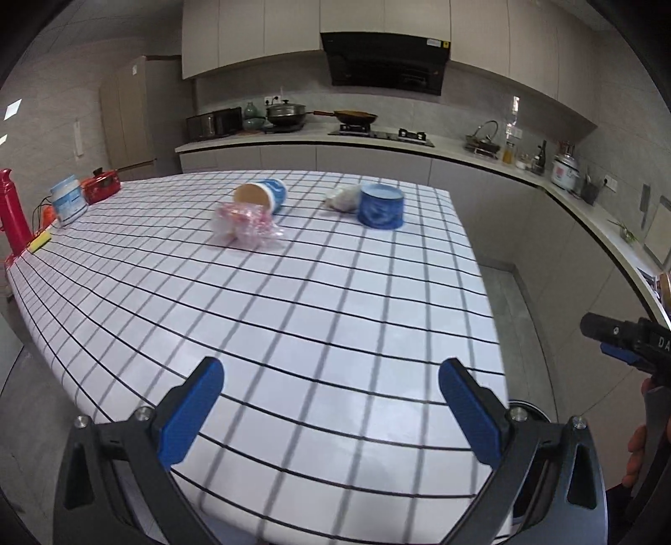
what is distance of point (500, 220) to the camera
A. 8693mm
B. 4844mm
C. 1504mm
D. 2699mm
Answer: C.
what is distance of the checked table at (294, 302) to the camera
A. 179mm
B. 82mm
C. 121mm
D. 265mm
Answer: D.
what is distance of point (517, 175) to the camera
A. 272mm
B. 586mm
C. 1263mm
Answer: C.
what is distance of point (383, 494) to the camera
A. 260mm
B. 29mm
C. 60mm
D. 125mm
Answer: D.
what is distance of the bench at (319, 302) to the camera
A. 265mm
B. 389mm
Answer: A.
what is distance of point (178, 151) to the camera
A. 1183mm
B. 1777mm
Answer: B.
